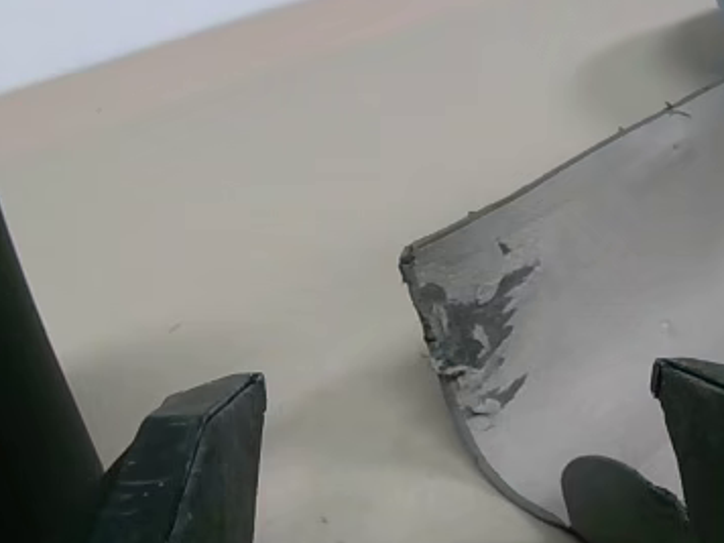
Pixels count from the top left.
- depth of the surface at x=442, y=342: 16.1 cm
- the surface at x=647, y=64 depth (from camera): 35.3 cm
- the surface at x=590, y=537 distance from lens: 13.7 cm
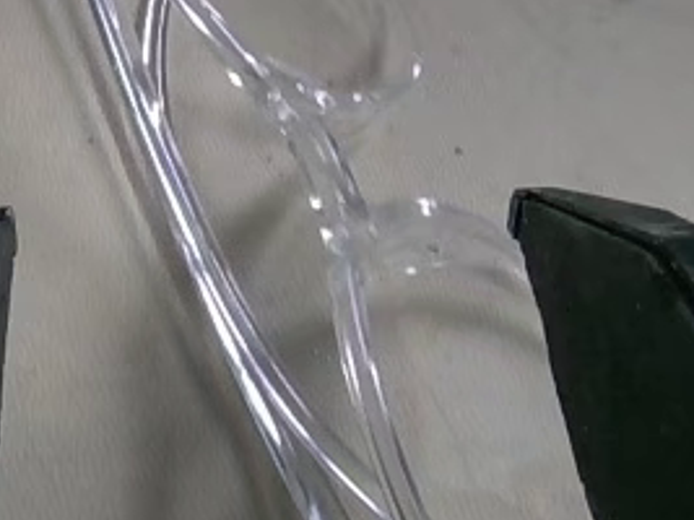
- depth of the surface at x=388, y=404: 13.4 cm
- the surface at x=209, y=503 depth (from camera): 12.7 cm
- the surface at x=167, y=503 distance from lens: 12.6 cm
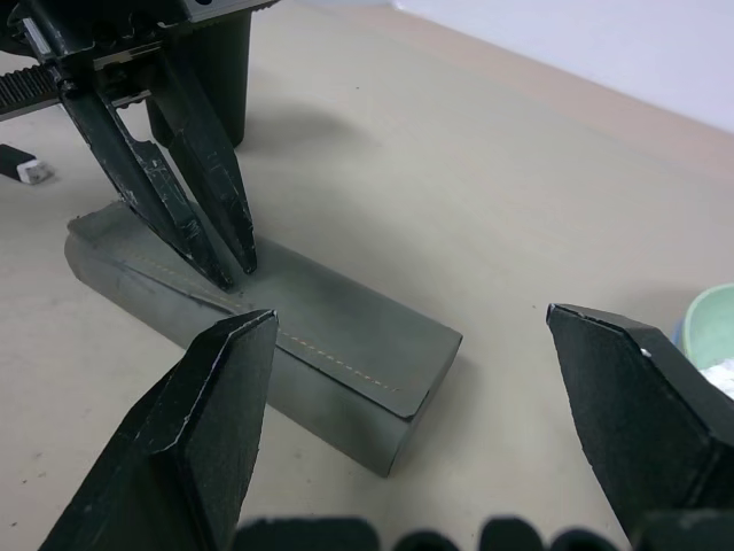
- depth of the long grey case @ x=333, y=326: 12.6 cm
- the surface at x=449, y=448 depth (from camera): 13.8 cm
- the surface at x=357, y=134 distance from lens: 28.8 cm
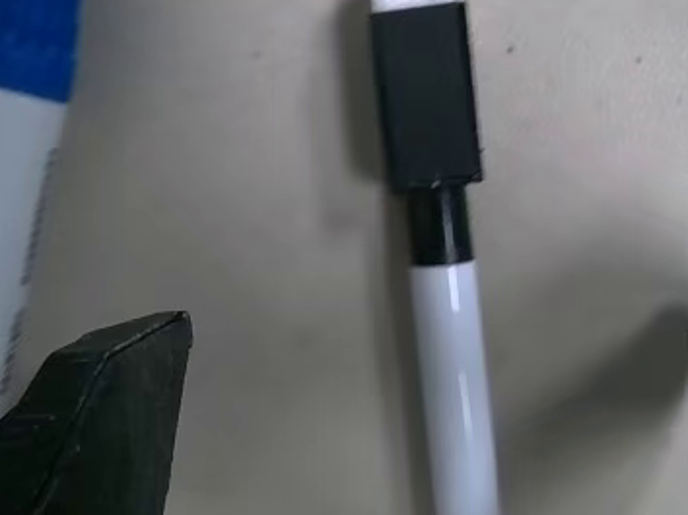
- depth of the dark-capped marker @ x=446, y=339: 10.3 cm
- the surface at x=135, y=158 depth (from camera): 11.3 cm
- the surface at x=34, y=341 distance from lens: 11.6 cm
